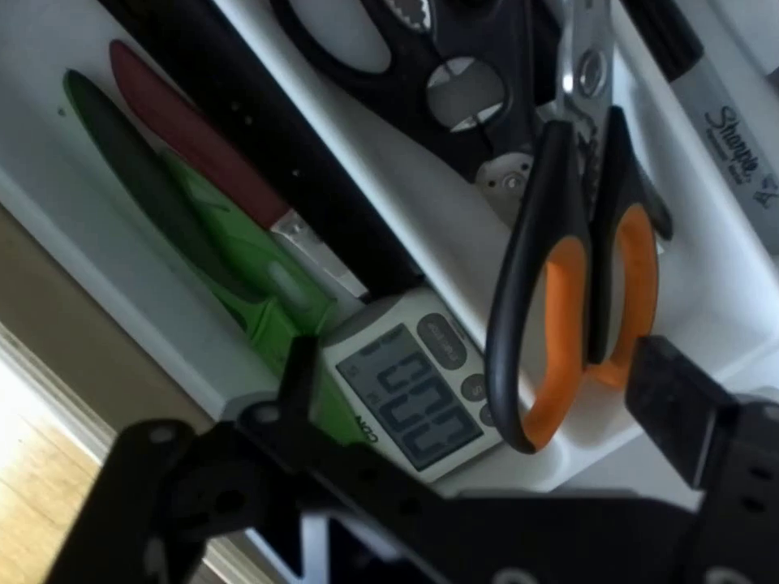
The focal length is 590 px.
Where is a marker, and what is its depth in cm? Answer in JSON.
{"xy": [737, 155], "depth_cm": 22.2}
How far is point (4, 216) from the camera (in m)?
0.20
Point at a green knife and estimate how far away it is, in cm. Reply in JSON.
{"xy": [242, 260], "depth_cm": 24.0}
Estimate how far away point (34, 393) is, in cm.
17.2
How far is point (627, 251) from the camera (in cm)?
21.3
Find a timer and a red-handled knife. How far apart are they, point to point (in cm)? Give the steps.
Timer: at (407, 397), depth ≈ 25.1 cm
Red-handled knife: at (193, 130), depth ≈ 22.4 cm
Difference across the image ≈ 13.4 cm
Depth difference = 25.1 − 22.4 = 2.7 cm
Distance = √(difference across the image² + depth difference²) = √(13.4² + 2.7²) = 13.7 cm
